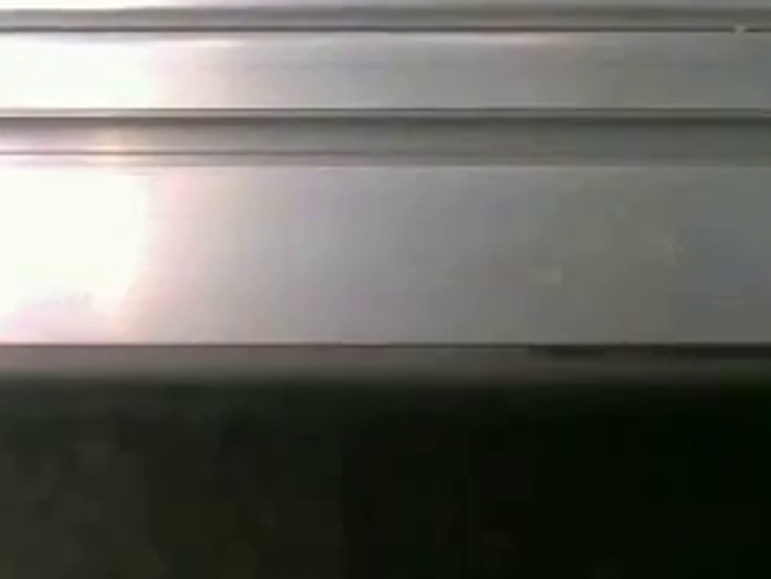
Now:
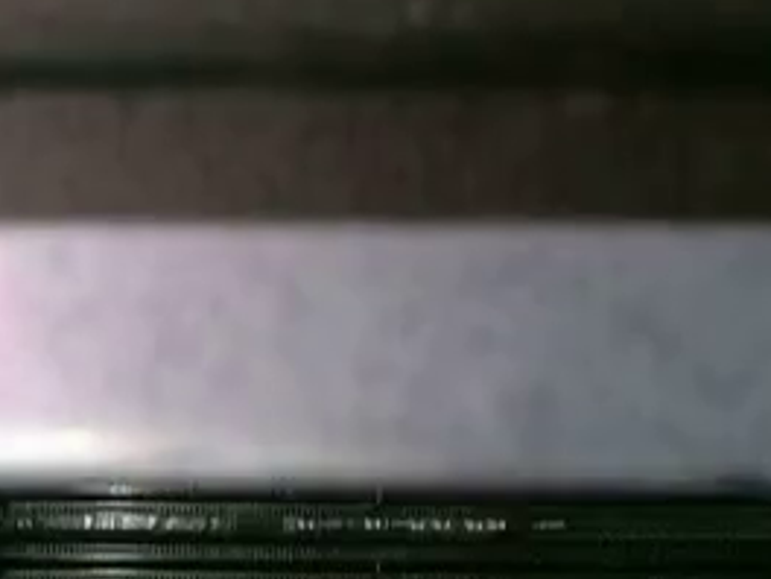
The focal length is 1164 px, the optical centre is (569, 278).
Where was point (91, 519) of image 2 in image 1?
out of view
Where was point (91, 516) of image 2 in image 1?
out of view
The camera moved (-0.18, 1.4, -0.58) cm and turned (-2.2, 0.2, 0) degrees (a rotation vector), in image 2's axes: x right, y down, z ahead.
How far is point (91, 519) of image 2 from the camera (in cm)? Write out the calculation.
In image 1: out of view, so can't triangulate
Depth ≈ 17.3 cm
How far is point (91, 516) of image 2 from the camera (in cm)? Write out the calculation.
In image 1: out of view, so can't triangulate
Depth ≈ 17.3 cm
